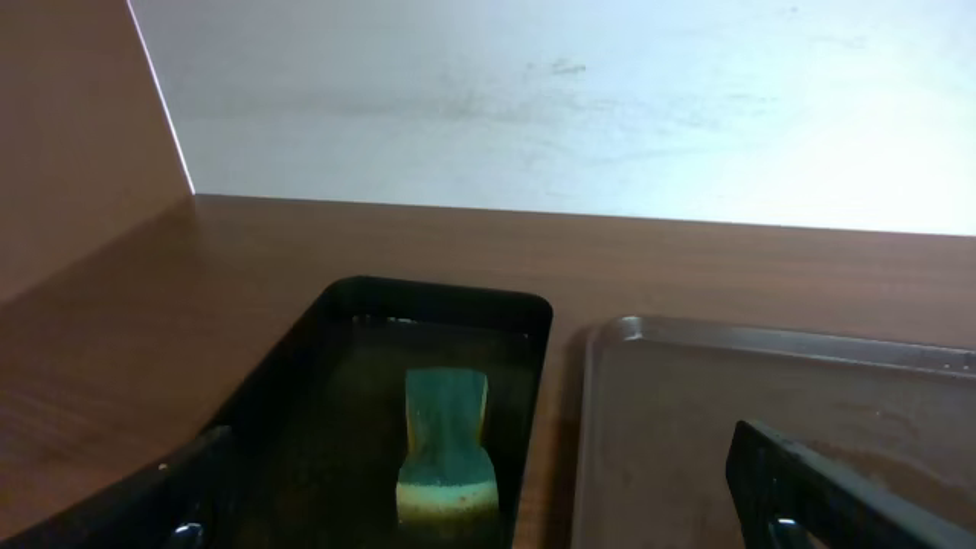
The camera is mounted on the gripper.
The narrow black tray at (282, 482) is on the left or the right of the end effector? Left.
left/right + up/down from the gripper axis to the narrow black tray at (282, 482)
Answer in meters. Left by 0.125 m, down by 0.171 m.
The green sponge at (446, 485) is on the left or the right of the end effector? Left.
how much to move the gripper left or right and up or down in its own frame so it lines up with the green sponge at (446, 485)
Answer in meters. Left by 0.023 m, down by 0.142 m.
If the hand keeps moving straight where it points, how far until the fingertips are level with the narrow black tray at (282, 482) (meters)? Roughly 0.141 m.
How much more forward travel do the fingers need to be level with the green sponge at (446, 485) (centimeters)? Roughly 11.5 cm.
